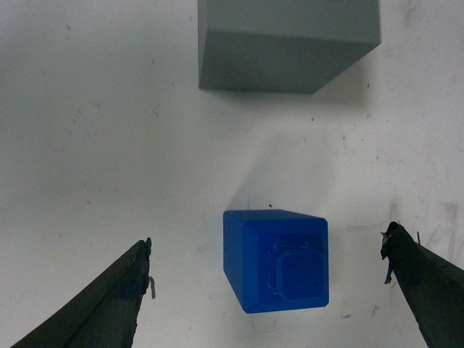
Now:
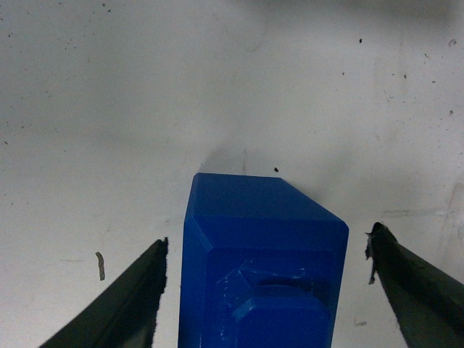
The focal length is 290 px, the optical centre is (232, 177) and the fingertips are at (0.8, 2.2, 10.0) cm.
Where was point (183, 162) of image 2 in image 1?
[207, 206]
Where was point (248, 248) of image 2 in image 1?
[277, 234]
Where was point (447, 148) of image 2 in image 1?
[380, 180]
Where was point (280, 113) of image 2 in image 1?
[268, 168]
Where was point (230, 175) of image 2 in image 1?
[243, 210]
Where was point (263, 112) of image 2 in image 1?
[258, 168]
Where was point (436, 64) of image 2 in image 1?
[361, 129]
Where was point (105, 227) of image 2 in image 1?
[155, 256]
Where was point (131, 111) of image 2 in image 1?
[171, 174]
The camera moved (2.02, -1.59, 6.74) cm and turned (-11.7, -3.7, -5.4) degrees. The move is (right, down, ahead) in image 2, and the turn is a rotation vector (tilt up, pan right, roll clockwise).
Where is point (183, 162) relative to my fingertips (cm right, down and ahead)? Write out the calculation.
Match in image 1: (207, 206)
Lens distortion: small
With the camera's turn undone = (207, 206) rotated by (11.7, 3.7, 5.4) degrees = (226, 145)
Disparity in x = 226 − 183 = 43 px
Pixels from centre = 226 − 232 = -6 px
Depth = (focal length × move right − pixels from centre × move ahead) ÷ disparity = (290 × 2.02 − (-6) × 6.74) ÷ 43 = (585.8 − (-40.44)) ÷ 43 = 626.24 ÷ 43 = 14.6 cm
Right of the camera = (x − centre x) × depth ÷ focal length = (183 − 232) × 14.6 ÷ 290 = -2.5 cm
Down from the camera = (y − centre y) × depth ÷ focal length = (162 − 177) × 14.6 ÷ 290 = -0.8 cm
From the fingertips = (right, down, depth) − fingertips = (-2.5, -0.8, 14.6) − (0.8, 2.2, 10.0) = (-3.3, -3.0, 4.6) cm
Is that point where the fingertips would close? no
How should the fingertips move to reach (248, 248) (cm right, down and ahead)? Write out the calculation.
Match in image 1: (277, 234)
Lens distortion: small
With the camera's turn undone = (277, 234) rotated by (11.7, 3.7, 5.4) degrees = (293, 179)
Disparity in y = 179 − 248 = -69 px
Pixels from centre = 179 − 177 = 2 px
Depth = (focal length × move down − pixels from centre × move ahead) ÷ disparity = (290 × (-1.59) − 2 × 6.74) ÷ (-69) = (-461.1 − 13.48) ÷ (-69) = -474.58 ÷ (-69) = 6.9 cm
Right of the camera = (x − centre x) × depth ÷ focal length = (248 − 232) × 6.9 ÷ 290 = 0.4 cm
Down from the camera = (y − centre y) × depth ÷ focal length = (248 − 177) × 6.9 ÷ 290 = 1.7 cm
From the fingertips = (right, down, depth) − fingertips = (0.4, 1.7, 6.9) − (0.8, 2.2, 10.0) = (-0.4, -0.5, -3.1) cm
Is that point where the fingertips would close? no
